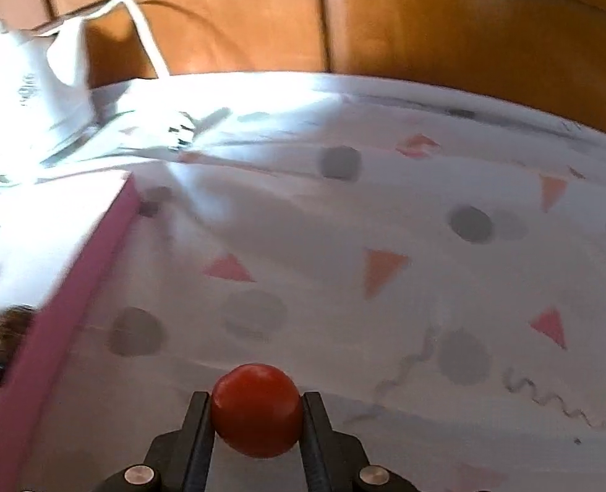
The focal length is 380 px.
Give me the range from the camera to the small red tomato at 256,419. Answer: Roughly 10.2 cm.
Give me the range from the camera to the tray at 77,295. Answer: Roughly 17.3 cm.
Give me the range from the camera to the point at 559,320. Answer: Roughly 17.7 cm.
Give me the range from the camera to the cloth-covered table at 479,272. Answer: Roughly 20.6 cm.
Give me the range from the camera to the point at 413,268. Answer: Roughly 20.8 cm.
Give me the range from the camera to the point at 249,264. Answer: Roughly 20.9 cm.
